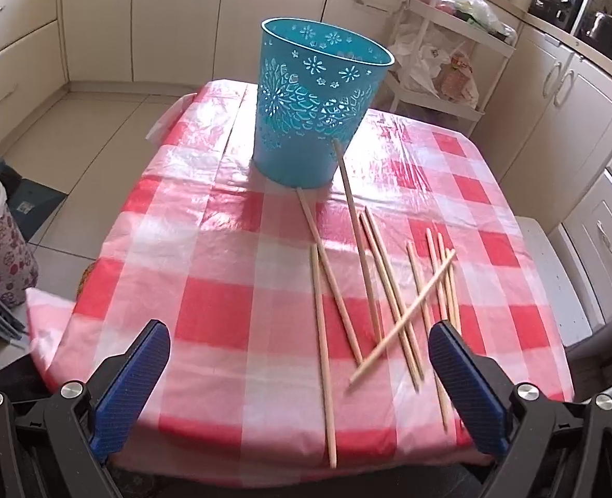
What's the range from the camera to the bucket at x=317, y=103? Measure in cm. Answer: 25.7
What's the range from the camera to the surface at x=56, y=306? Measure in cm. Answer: 26.7
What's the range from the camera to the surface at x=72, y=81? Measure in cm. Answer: 102.8
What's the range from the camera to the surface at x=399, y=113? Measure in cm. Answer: 101.6
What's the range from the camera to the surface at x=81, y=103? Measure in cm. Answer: 104.2
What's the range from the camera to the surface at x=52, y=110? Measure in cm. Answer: 98.0
